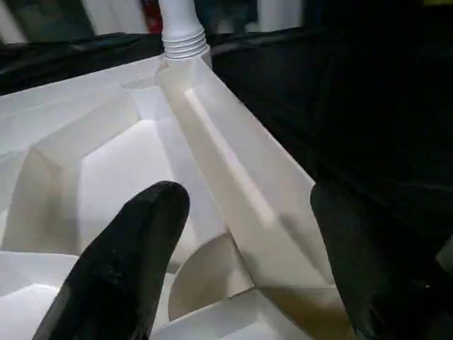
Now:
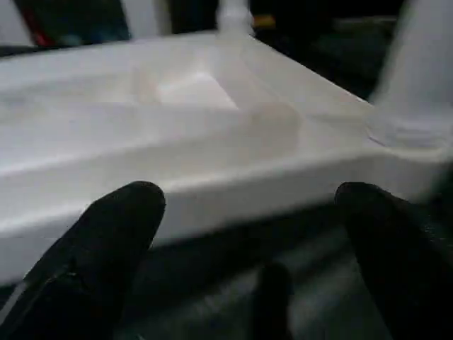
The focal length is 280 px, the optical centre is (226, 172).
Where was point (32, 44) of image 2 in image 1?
[144, 29]
